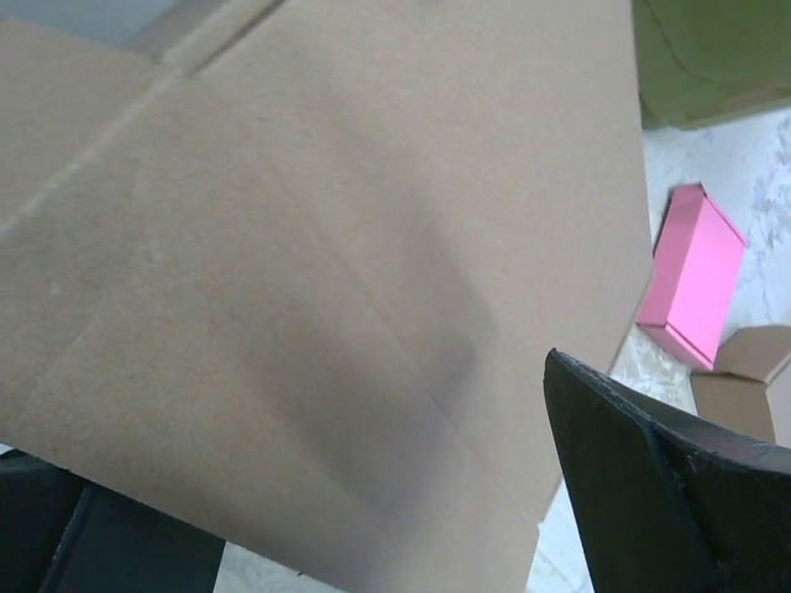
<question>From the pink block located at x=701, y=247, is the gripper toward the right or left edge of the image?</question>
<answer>left</answer>
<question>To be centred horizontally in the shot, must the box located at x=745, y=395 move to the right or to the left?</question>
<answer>left</answer>
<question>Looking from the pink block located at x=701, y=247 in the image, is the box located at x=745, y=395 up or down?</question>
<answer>down</answer>
